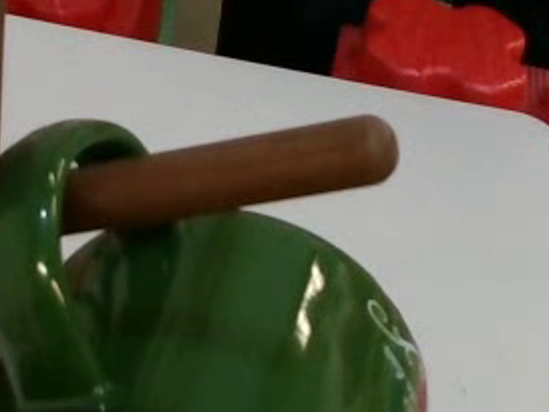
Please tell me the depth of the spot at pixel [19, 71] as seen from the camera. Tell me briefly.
Roughly 0.714 m from the viewpoint.

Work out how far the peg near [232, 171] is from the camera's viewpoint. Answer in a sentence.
It's roughly 0.165 m from the lens.

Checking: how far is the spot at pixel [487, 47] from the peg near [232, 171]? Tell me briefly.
Around 0.778 m, point to point.

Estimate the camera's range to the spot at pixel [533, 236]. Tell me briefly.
About 0.674 m from the camera.

